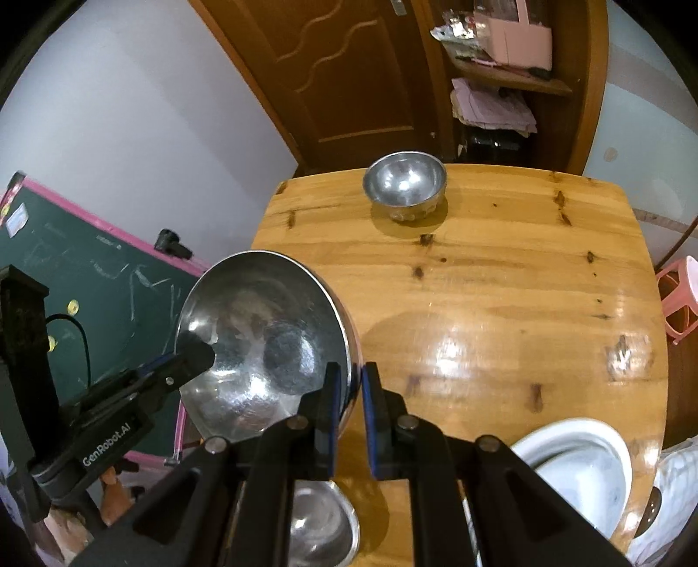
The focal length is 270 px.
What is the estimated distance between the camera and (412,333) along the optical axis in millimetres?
292

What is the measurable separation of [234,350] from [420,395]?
0.633 feet

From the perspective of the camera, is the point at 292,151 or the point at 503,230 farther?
the point at 292,151

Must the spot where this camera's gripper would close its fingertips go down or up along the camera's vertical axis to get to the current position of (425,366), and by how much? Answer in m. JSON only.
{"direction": "down", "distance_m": 0.035}

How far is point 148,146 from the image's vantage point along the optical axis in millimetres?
599

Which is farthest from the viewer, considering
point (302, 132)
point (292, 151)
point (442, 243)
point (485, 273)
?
point (292, 151)

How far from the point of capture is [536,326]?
0.802 ft

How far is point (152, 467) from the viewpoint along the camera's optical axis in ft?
1.392

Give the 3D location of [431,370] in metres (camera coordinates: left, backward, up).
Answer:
(-0.087, -0.270, -0.075)

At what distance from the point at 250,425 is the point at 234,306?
3.03 inches

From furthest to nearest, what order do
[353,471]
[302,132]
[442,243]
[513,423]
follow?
1. [302,132]
2. [442,243]
3. [353,471]
4. [513,423]

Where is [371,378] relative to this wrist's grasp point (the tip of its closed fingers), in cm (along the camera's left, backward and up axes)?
(-0.8, 2.2, 0.4)

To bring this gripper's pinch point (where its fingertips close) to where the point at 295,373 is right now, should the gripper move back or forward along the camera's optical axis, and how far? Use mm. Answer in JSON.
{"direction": "forward", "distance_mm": 32}

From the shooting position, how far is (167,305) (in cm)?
52.8

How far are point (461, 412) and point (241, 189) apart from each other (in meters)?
1.216

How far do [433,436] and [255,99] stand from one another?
1522mm

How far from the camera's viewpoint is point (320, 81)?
0.947 m

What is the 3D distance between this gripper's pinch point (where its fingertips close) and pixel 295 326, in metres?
0.051

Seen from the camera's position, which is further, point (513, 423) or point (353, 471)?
point (353, 471)

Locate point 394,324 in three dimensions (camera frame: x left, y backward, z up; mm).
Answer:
(-51, -303, -27)

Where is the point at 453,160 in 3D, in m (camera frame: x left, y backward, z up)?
(-0.562, -1.230, 0.758)

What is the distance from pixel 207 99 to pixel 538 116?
4.159ft

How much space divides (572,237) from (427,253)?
21.4cm

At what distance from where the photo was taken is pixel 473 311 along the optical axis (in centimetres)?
27.8

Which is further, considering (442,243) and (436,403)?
(442,243)

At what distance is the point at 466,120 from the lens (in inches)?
26.73

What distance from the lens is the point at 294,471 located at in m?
0.063
